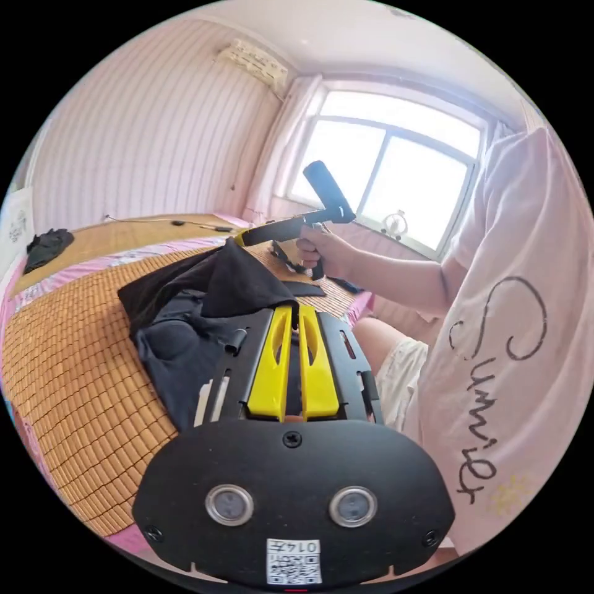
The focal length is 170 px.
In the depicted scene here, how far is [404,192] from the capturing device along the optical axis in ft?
5.376

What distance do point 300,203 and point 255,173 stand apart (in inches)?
36.84

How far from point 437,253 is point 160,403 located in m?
2.584

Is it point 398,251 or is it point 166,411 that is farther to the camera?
point 398,251

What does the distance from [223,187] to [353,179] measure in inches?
70.74

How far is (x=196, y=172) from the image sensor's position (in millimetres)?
1585

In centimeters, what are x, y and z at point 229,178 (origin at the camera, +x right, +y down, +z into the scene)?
(-99.2, -177.6, 200.6)

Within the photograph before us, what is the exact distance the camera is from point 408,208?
169.0cm

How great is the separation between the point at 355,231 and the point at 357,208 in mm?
326

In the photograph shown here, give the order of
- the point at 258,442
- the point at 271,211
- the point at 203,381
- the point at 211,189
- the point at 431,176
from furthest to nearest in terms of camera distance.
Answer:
the point at 271,211 > the point at 211,189 > the point at 431,176 > the point at 203,381 > the point at 258,442

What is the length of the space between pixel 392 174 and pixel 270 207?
1.790m

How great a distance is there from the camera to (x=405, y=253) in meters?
1.827

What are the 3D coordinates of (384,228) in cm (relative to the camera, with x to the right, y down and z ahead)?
(102.2, -88.8, 183.8)

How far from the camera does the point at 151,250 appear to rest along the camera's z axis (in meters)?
0.830

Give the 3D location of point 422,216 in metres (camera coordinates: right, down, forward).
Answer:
(1.478, -1.039, 1.635)

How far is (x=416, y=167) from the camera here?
1.433 metres

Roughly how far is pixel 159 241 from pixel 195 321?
3.147 ft

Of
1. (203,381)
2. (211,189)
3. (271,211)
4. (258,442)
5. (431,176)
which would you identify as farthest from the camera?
(271,211)

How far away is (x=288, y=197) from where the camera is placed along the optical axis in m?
2.301

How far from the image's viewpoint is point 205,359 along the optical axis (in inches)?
16.79

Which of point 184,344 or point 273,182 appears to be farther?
point 273,182

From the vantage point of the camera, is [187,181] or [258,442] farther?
[187,181]

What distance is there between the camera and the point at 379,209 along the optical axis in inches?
73.75
